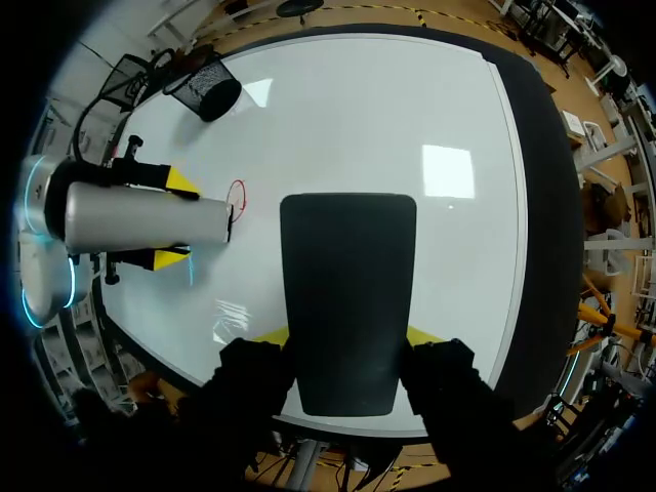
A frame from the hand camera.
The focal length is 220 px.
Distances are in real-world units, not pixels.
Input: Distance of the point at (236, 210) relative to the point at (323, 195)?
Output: around 19.8 cm
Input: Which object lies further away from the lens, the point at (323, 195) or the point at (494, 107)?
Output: the point at (494, 107)
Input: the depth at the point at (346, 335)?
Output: around 8.4 cm
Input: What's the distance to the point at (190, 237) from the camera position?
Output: around 16.2 cm
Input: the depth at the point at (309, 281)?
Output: around 8.1 cm
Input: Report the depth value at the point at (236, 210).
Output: around 23.1 cm
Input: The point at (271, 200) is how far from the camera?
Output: around 22.6 cm
